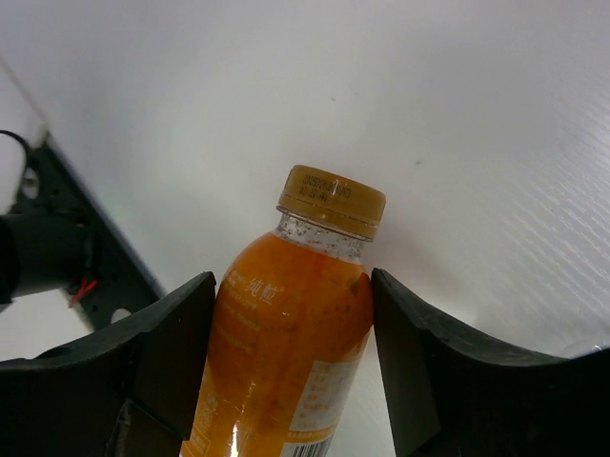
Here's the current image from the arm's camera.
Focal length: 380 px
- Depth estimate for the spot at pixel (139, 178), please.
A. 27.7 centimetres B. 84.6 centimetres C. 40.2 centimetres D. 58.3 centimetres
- A
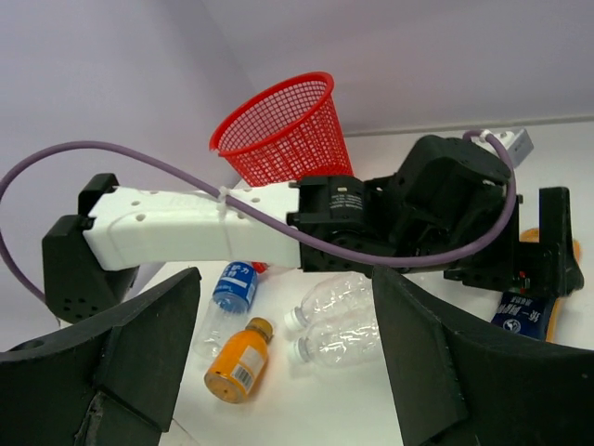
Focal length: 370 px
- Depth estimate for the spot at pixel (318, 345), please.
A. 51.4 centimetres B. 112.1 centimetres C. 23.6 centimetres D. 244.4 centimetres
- A
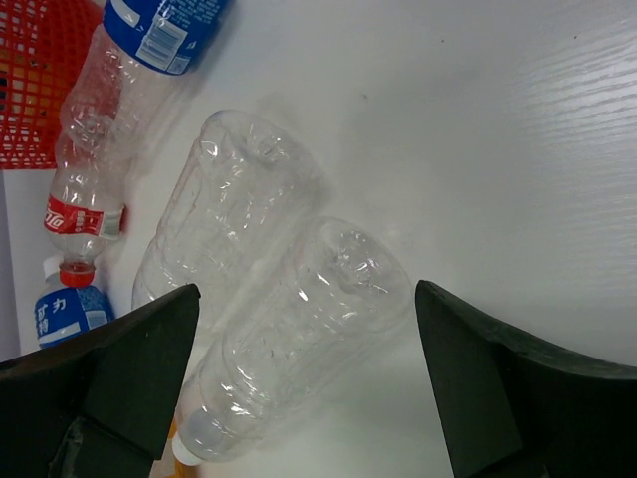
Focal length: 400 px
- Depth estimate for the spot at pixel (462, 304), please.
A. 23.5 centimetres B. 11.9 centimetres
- B
